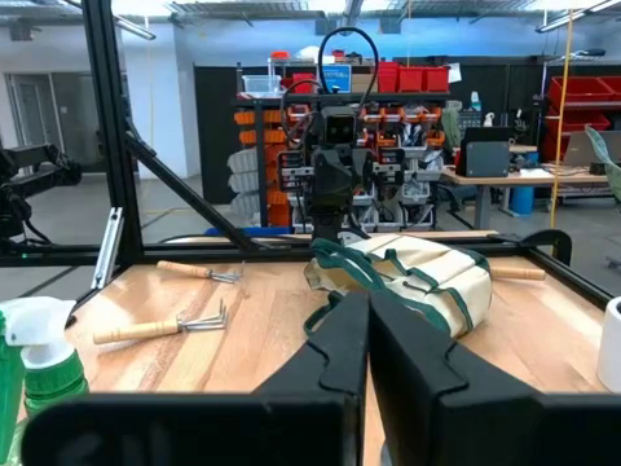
distance camera to pixel [247, 55]: 5.10 metres
the bag located at [417, 280] camera depth: 0.47 metres
nearest pick (pixel [7, 52], pixel [419, 73]): Pixel [419, 73]
depth to pixel [430, 57]: 4.68 metres
depth gap pixel [466, 174] vs pixel [61, 344]: 1.98 metres
pixel [276, 128] depth (from camera): 2.77 metres
